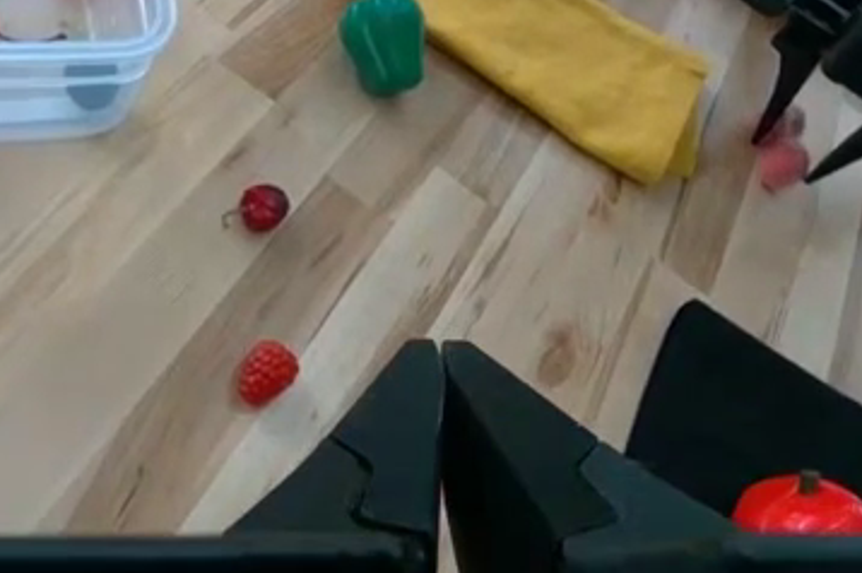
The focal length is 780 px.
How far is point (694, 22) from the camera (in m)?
0.575
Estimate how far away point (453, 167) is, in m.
0.434
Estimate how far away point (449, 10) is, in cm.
47.3
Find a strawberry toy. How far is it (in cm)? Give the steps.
Location: (270, 367)
Endpoints: (246, 404), (284, 347)
Span in the image = √((284 - 246)² + (404 - 347)²) = 69 px
Physical span ≈ 2.8 cm
Distance = focal length · physical span / span in the image = 780 · 2.8 / 69 = 31.7 cm
